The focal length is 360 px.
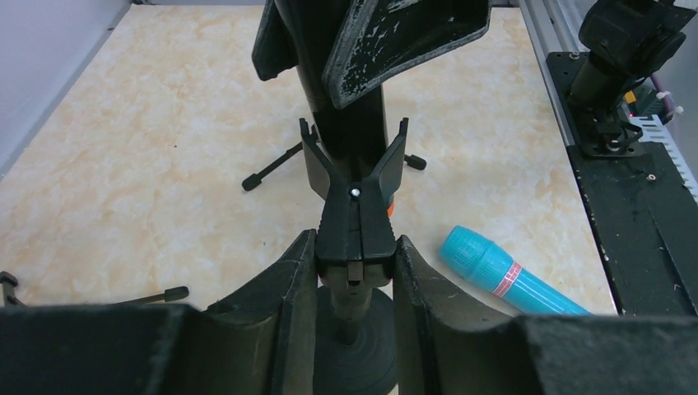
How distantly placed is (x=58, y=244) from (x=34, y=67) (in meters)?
0.31

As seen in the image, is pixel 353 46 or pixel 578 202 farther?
pixel 578 202

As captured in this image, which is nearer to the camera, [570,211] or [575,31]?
[570,211]

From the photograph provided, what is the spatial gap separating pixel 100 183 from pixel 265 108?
22.7 cm

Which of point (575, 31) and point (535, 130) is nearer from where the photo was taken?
point (535, 130)

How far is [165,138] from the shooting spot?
0.47 metres

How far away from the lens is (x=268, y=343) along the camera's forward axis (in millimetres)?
62

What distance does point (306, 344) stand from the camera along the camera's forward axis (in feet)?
0.35

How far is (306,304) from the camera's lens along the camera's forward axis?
0.341 feet

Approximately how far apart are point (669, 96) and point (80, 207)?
0.77m

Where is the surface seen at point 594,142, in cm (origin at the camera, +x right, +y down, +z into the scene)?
(29.5, -6.8, 43.3)

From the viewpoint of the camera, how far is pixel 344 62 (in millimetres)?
120

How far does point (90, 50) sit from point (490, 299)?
2.385 feet

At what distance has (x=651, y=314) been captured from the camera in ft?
1.07

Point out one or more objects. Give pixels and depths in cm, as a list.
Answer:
- clip (355, 193): 14.9 cm

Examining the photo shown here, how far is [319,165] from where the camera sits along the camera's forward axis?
0.16 metres

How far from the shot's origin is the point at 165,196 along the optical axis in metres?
0.42

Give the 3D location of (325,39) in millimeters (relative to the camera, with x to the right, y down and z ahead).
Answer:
(-10, -56, 126)
